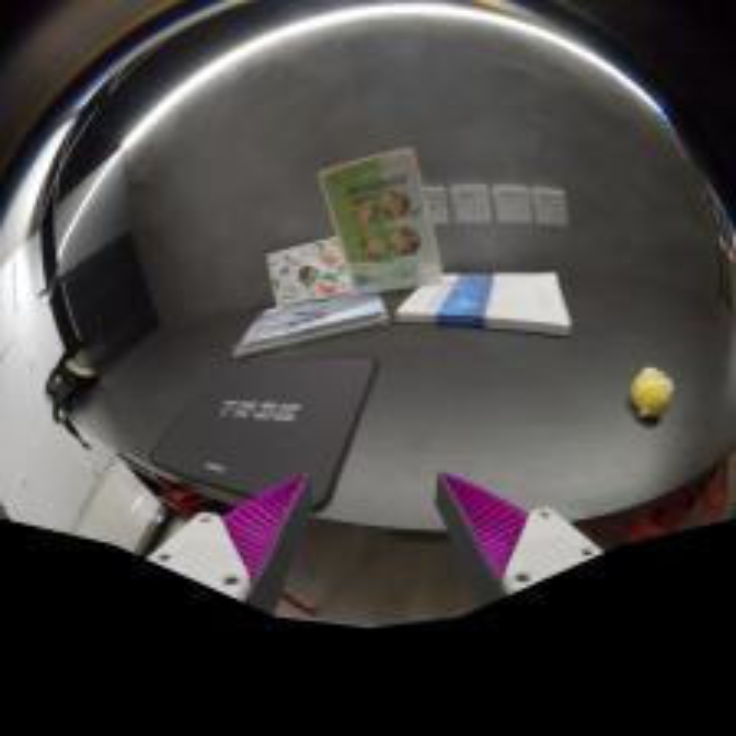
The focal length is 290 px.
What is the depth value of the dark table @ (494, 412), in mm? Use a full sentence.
The dark table @ (494, 412) lies at roughly 286 millimeters from the camera.
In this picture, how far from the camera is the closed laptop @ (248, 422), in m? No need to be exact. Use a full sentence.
Looking through the camera, the closed laptop @ (248, 422) is about 0.34 meters away.
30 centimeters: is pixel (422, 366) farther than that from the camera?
Yes
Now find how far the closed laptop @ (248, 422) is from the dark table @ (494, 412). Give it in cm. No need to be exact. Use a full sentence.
In the real scene, the dark table @ (494, 412) and the closed laptop @ (248, 422) are separated by 30 centimeters, point to point.
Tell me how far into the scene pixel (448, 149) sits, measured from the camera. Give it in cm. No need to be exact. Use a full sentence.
From the viewpoint of this photo, pixel (448, 149) is 49 centimeters away.
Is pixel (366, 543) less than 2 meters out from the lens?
Yes
